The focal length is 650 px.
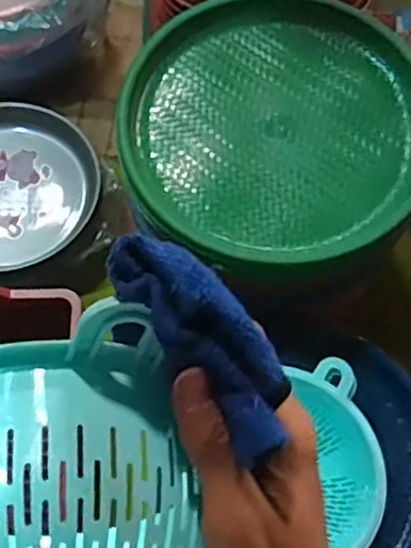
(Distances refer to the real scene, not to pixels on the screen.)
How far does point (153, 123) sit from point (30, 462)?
62.0 centimetres

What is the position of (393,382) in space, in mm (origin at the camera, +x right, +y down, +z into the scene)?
(251, 145, 886)

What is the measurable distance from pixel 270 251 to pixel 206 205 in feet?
0.318

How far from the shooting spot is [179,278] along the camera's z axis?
0.262 meters

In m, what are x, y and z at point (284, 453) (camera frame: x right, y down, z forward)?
(0.034, 0.077, 0.282)

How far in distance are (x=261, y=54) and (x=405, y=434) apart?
53.1 cm

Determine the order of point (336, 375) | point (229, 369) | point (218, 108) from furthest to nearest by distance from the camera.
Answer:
point (218, 108) → point (336, 375) → point (229, 369)

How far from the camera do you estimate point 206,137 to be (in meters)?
0.826

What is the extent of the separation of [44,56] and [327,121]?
640mm

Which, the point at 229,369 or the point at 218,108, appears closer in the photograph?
the point at 229,369

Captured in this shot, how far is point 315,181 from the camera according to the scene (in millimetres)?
802

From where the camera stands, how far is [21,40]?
1028 mm

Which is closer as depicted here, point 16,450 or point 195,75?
point 16,450

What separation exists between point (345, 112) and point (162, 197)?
0.871ft

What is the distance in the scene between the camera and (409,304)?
1.118 m

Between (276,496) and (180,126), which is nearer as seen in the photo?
(276,496)

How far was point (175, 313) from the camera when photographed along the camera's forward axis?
0.262 meters

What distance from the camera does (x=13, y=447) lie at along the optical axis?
27.0 centimetres

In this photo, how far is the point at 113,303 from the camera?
278 mm

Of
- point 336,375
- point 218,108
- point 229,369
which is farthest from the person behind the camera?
point 218,108

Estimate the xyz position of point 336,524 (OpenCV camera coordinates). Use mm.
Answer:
(148, 281, 749)

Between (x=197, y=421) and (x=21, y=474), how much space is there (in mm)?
74

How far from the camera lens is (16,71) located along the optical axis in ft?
3.987
